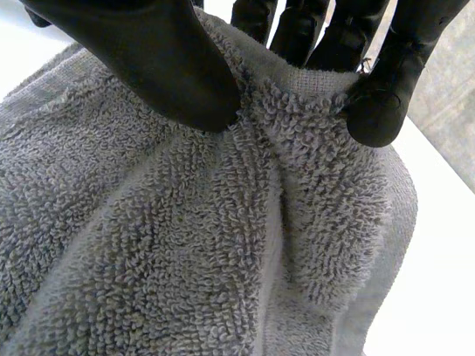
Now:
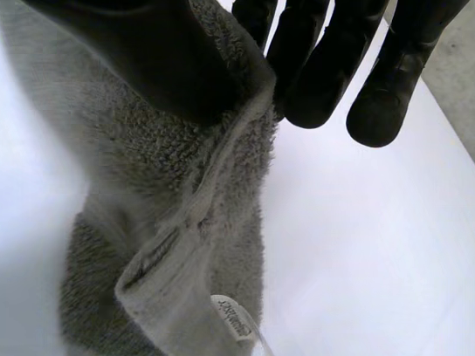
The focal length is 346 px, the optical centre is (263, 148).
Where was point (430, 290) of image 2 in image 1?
out of view
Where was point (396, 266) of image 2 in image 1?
out of view
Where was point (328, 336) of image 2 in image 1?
out of view
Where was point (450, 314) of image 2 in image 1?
out of view
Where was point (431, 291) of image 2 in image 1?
out of view
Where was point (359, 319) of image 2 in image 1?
out of view
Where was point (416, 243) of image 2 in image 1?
out of view
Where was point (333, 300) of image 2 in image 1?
out of view
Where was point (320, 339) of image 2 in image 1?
out of view
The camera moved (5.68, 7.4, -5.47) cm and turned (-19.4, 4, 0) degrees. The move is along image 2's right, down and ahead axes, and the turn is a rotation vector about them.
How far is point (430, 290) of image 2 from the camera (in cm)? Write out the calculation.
In image 1: out of view, so can't triangulate
Depth ≈ 40.7 cm
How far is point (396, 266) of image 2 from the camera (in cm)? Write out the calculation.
In image 1: out of view, so can't triangulate
Depth ≈ 38.5 cm
